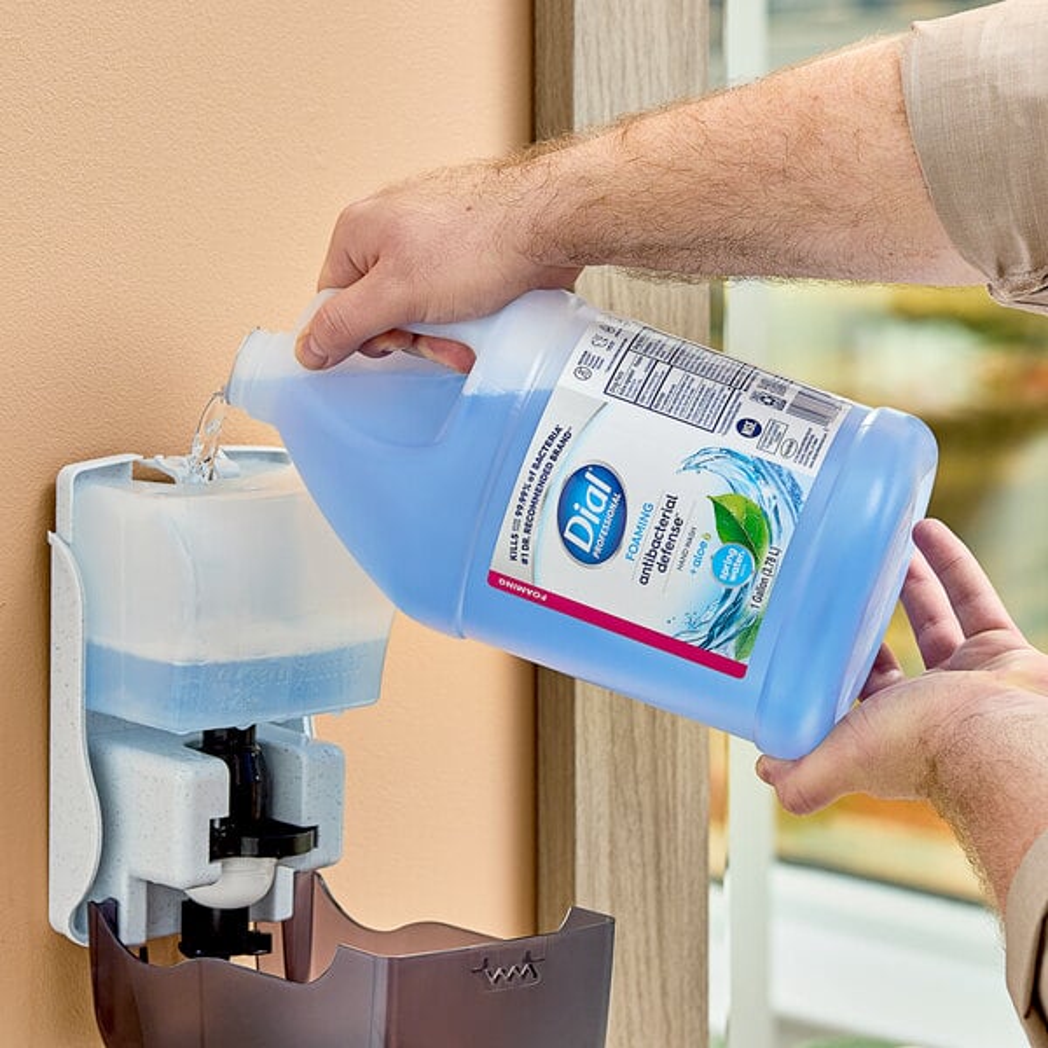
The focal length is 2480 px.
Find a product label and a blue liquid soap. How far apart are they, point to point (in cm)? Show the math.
Product label: pixel (662, 491), depth ≈ 102.0 cm
Blue liquid soap: pixel (615, 507), depth ≈ 102.3 cm
Offset across the image ≈ 2.0 cm
Depth offset = 102.3 - 102.0 = 0.3 cm
Total distance = sqrt(offset across the image^2 + depth offset^2) = sqrt(2.0^2 + 0.3^2) = 2.0 cm
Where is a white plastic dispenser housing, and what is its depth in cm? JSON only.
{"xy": [198, 696], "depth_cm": 107.4}
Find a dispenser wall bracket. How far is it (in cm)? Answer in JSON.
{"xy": [154, 772], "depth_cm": 108.5}
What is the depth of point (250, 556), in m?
1.090
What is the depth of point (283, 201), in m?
1.197
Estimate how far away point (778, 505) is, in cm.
101.8
